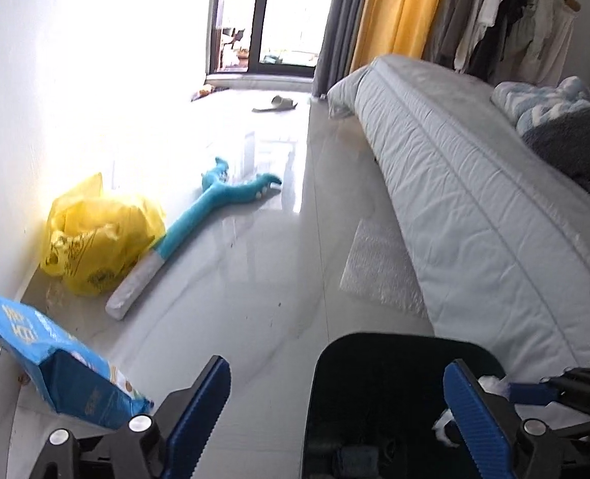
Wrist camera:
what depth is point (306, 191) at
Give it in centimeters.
Its depth is about 100.0 cm.
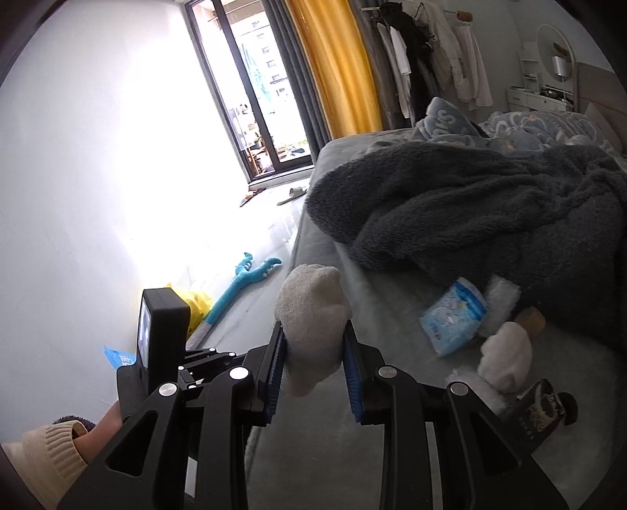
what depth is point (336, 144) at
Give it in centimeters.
Its depth is about 100.6 cm.
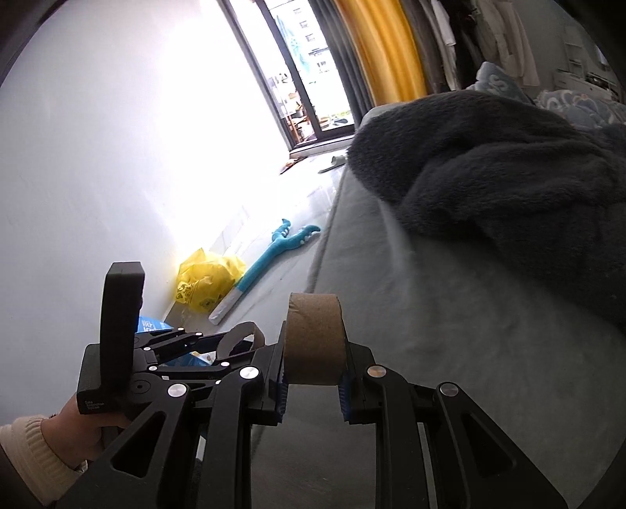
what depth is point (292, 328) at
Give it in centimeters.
Its depth is about 8.8 cm.
